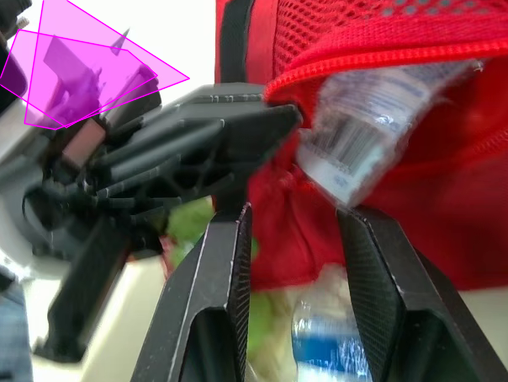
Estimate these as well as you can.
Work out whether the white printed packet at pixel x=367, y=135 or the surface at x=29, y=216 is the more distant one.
surface at x=29, y=216
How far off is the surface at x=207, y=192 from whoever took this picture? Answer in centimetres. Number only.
10.2
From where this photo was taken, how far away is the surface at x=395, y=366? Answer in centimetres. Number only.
6.2
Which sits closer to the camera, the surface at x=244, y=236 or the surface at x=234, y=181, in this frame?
surface at x=244, y=236
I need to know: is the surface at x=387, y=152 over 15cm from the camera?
Nope
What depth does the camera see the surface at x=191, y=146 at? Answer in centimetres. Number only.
8.8
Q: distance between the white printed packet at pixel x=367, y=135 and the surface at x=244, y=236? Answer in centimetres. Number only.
4.0
